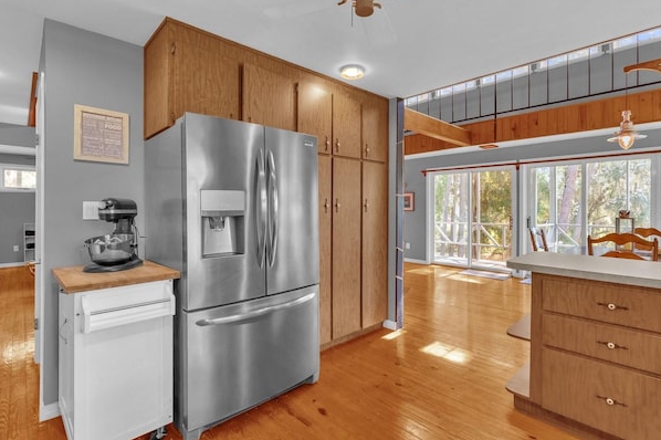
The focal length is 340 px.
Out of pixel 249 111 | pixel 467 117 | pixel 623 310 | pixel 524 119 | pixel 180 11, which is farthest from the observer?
pixel 467 117

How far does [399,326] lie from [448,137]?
2.96m

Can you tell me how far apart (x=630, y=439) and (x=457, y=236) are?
5738 mm

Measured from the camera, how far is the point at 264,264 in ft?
6.96

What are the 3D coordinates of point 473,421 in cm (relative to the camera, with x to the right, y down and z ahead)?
(84, 118, 200)

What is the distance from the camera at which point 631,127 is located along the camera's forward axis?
3.22 meters

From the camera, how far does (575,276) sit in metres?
1.73

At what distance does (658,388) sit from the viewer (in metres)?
1.53

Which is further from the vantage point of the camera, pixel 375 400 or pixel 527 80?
pixel 527 80

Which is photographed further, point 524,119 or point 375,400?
point 524,119

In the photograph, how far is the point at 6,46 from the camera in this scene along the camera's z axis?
98.3 inches

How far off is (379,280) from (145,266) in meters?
2.14

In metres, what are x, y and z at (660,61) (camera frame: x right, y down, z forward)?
(1.87, -0.90, 1.86)

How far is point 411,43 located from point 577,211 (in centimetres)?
498

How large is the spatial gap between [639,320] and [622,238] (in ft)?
6.44

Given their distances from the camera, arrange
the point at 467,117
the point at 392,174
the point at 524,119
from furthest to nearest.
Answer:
the point at 467,117, the point at 524,119, the point at 392,174

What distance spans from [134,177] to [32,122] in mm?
3412

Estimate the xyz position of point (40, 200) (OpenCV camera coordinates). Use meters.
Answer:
(-1.81, -0.12, 2.17)

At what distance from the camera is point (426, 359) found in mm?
2816

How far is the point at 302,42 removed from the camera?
231 cm

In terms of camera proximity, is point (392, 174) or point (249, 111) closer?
point (249, 111)

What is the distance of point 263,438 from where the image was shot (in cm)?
188

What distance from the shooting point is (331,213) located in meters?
2.95
